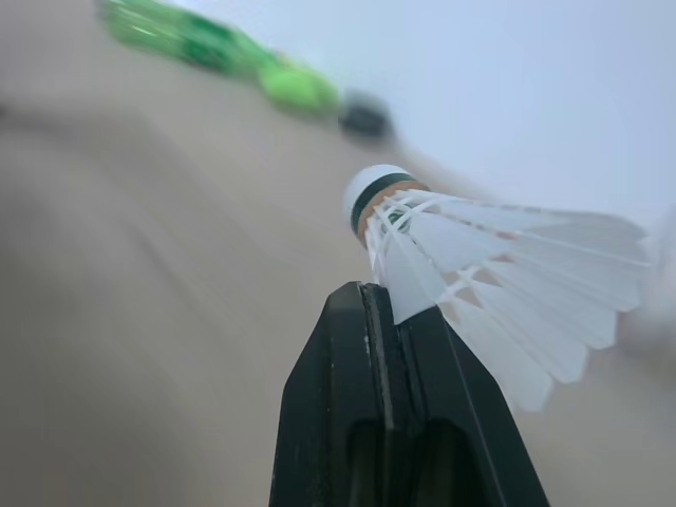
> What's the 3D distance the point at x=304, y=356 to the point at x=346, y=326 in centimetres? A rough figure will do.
Around 1 centimeter, point to point.
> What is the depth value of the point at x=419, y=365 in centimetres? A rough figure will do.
It's roughly 6 centimeters from the lens.
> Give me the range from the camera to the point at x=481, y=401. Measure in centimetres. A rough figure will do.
I'd say 6 centimeters.
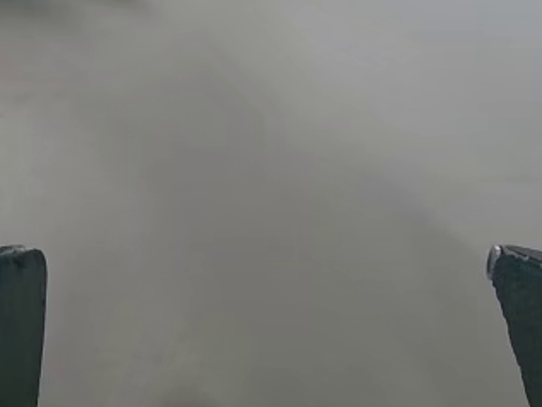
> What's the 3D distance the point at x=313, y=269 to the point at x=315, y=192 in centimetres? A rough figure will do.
Around 3 centimeters, point to point.
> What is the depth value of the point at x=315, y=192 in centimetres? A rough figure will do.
It's roughly 17 centimeters from the lens.
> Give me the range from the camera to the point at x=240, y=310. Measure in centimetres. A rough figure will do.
I'd say 14 centimeters.
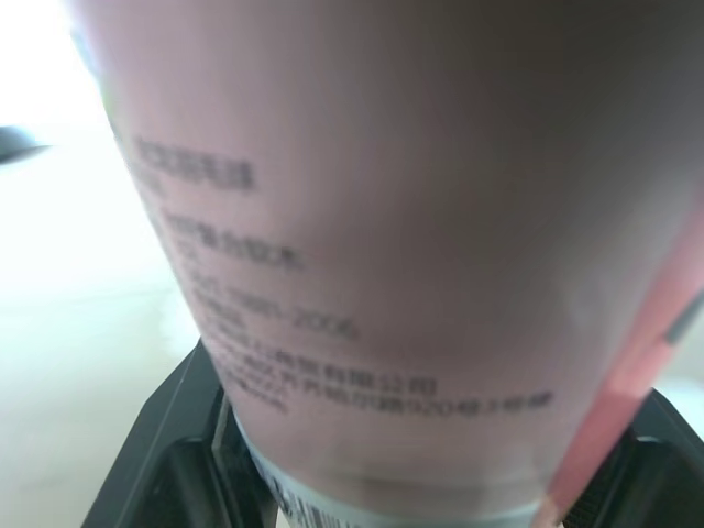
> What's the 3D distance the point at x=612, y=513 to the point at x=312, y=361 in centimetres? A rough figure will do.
Around 5 centimeters, point to point.
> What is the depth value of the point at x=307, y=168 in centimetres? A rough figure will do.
It's roughly 4 centimeters from the lens.
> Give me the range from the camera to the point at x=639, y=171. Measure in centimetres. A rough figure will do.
I'd say 4 centimeters.
